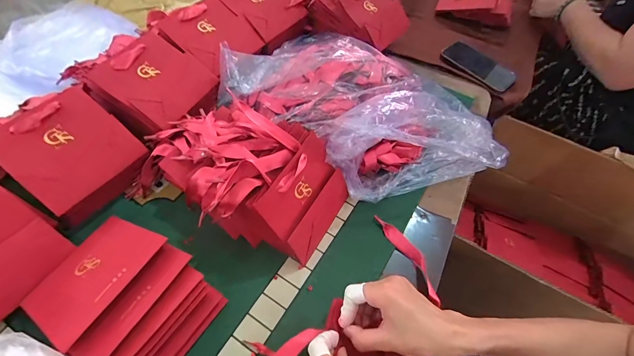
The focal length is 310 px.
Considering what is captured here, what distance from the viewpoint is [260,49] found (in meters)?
0.623

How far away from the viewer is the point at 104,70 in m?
0.473

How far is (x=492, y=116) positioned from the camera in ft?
2.304

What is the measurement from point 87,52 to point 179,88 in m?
0.269

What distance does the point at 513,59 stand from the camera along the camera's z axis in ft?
2.631

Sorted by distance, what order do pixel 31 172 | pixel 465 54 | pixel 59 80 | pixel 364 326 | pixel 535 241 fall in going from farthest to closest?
pixel 535 241, pixel 465 54, pixel 59 80, pixel 31 172, pixel 364 326

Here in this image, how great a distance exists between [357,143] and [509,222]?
0.664m

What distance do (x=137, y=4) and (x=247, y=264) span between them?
727mm

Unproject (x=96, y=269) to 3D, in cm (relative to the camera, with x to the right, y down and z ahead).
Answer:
(-26.8, 11.1, 37.8)

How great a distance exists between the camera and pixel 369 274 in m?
0.443

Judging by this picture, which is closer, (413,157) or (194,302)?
(194,302)

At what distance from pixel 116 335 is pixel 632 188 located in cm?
104.5

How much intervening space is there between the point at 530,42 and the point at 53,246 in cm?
106.4

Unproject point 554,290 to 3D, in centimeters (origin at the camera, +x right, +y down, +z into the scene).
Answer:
(40.3, 19.1, 52.8)

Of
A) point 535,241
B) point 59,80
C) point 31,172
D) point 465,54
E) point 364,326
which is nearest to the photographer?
point 364,326

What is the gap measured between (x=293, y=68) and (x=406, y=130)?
222 mm

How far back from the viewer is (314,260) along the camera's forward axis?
451mm

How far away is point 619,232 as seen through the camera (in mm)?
830

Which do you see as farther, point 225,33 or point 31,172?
point 225,33

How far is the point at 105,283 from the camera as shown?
1.169ft

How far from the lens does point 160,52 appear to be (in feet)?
1.719

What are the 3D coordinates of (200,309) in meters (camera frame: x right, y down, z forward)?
(-0.146, 0.165, 0.389)

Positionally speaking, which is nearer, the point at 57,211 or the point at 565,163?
the point at 57,211
